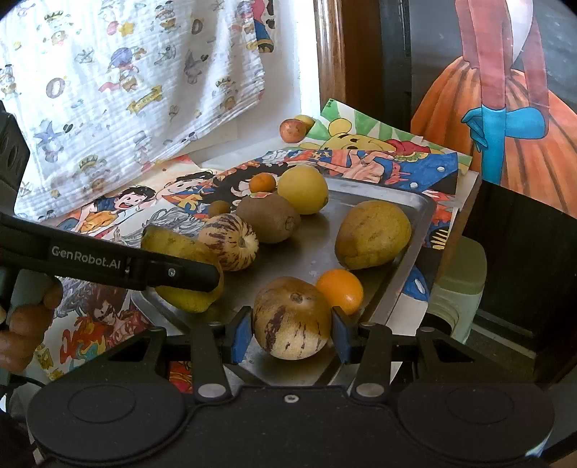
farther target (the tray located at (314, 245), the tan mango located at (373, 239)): the tray
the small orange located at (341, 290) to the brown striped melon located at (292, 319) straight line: 5.6 centimetres
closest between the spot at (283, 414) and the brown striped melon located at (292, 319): the spot at (283, 414)
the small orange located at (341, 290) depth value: 17.0 centimetres
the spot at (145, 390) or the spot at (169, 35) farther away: the spot at (169, 35)
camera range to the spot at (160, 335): 7.9 centimetres
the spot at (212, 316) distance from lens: 19.6 centimetres
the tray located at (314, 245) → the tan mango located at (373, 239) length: 7.8 centimetres
